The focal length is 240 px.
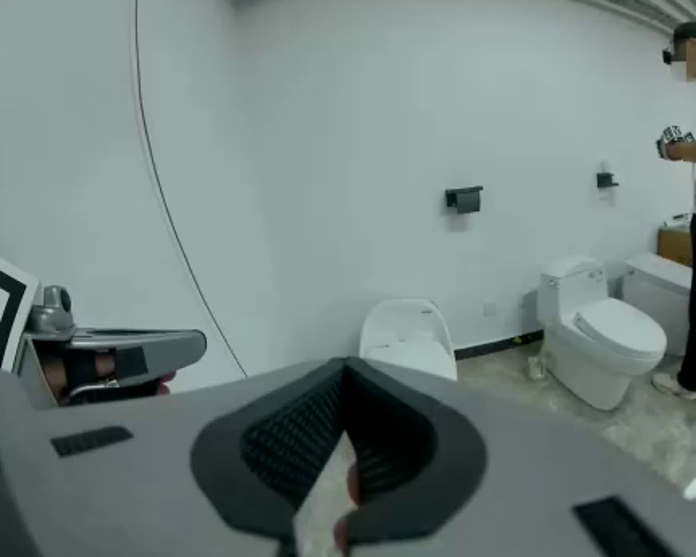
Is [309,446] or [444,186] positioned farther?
[444,186]

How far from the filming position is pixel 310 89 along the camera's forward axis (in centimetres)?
108.5

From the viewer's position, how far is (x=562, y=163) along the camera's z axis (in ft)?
3.59

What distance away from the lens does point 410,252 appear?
134.5 centimetres

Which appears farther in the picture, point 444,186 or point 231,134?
point 444,186

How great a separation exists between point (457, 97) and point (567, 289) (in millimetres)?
1187

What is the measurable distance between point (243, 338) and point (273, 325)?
340 millimetres

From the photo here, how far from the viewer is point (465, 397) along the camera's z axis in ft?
0.24

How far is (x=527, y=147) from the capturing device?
1092mm

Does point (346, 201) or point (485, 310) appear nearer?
point (346, 201)

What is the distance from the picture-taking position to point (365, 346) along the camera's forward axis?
114.5cm

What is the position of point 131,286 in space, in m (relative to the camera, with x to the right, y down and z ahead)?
(-0.529, 0.038, 0.487)

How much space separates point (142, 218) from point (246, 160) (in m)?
0.80

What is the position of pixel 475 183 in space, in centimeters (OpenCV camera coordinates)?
(71.3, -50.9, 119.1)

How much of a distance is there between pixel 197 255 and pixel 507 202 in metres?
1.54

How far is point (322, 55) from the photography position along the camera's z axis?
3.318 ft

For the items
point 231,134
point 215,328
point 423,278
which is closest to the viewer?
point 215,328

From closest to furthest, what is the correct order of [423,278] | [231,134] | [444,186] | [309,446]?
[309,446] → [231,134] → [444,186] → [423,278]

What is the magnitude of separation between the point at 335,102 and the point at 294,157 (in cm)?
37.9

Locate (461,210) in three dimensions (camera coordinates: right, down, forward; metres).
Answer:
(0.587, -0.338, 1.160)

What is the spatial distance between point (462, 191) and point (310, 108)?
0.93 metres

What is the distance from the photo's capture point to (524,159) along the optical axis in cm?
111.7

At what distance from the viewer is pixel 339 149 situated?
3.899ft
